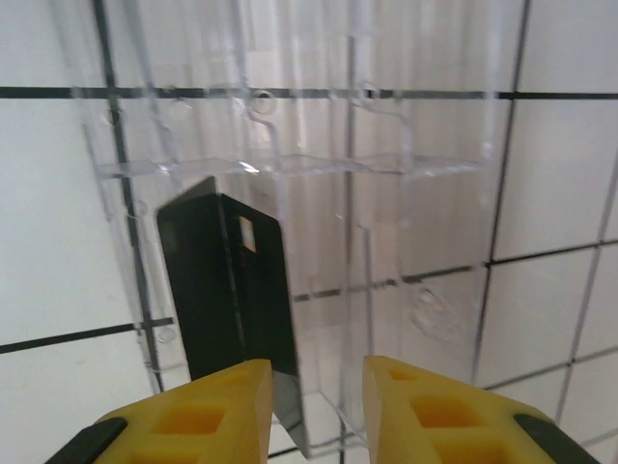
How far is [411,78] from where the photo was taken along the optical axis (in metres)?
0.184

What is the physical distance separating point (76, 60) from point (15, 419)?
0.153m

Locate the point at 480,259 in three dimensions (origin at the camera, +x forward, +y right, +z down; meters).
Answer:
(0.234, 0.106, 0.014)

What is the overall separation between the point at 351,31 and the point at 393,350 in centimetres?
17.5

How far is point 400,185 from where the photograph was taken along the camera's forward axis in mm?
199

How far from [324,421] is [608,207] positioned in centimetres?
24.0

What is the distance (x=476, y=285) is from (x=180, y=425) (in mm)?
214

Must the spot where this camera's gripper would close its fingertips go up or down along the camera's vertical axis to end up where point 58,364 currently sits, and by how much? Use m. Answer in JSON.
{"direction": "down", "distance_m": 0.022}

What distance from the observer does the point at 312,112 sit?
0.172 metres

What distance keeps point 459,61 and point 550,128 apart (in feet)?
0.259

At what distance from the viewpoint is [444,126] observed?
0.198 m

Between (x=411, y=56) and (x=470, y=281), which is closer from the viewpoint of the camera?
(x=411, y=56)

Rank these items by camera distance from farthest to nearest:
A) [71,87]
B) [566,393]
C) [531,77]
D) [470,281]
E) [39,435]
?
[566,393] → [470,281] → [531,77] → [39,435] → [71,87]

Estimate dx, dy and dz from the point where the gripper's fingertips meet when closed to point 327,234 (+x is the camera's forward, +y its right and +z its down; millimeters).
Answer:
(99, 8, -35)

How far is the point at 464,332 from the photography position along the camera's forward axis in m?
0.248

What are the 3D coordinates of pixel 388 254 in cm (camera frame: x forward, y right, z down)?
(20.9, 4.4, 1.0)

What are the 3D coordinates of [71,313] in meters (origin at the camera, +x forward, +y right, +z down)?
(0.161, -0.101, 0.033)

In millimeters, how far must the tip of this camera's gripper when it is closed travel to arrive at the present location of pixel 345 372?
139

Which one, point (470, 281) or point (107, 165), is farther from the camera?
point (470, 281)

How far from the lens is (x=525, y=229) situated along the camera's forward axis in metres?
0.240

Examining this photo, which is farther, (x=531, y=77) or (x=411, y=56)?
(x=531, y=77)

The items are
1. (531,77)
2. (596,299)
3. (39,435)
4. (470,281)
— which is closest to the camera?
(39,435)

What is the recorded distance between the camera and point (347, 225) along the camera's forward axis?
0.195 meters

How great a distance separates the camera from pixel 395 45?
0.176 meters

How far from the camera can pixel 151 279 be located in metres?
0.169

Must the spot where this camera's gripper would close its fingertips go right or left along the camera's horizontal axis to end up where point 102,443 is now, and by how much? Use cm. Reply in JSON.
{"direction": "left", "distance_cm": 3.3}

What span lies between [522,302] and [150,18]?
0.269 metres
